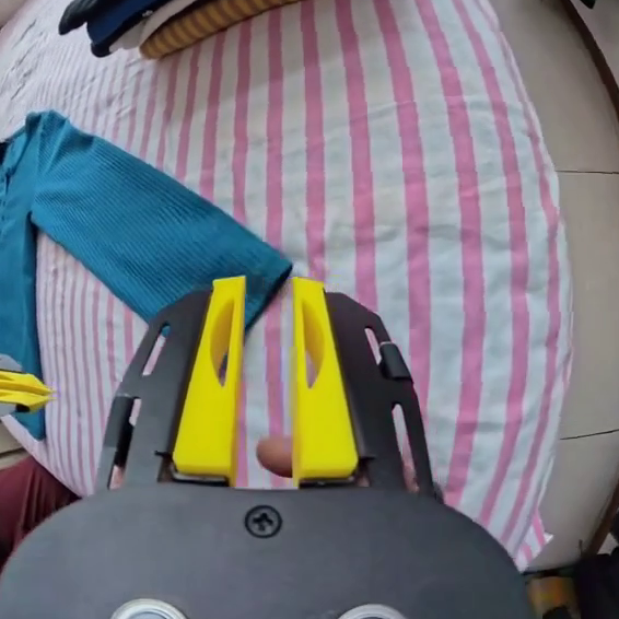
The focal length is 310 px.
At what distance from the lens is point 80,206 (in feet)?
1.05

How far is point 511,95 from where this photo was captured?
164mm

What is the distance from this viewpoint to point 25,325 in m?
0.39

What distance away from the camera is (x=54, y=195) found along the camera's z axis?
349mm

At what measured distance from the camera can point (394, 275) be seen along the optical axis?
0.20 meters

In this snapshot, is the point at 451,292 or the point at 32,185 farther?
the point at 32,185

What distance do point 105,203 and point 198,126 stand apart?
0.16m

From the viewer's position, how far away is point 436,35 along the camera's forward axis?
0.559 ft

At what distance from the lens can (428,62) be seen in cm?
17.6

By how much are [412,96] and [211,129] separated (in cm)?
18.0

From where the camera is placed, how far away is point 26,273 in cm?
37.9

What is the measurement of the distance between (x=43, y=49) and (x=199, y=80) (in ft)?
2.56

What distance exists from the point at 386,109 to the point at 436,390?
198 mm

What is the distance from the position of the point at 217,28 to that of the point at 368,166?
0.24m

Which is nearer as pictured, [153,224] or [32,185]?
[153,224]

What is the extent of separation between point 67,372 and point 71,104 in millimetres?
465

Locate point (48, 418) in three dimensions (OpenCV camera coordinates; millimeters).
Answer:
(-433, 198, 381)

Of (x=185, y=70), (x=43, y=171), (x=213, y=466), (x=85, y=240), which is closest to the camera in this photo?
(x=213, y=466)

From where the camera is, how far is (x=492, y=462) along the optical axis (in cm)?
18.7

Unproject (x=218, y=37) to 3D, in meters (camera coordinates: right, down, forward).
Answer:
(-0.090, -0.296, 0.242)

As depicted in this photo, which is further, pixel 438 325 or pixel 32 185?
pixel 32 185

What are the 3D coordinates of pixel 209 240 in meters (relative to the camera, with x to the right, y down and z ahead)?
(-0.084, -0.059, 0.245)

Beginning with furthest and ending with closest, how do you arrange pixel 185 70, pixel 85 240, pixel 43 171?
pixel 43 171 > pixel 85 240 > pixel 185 70
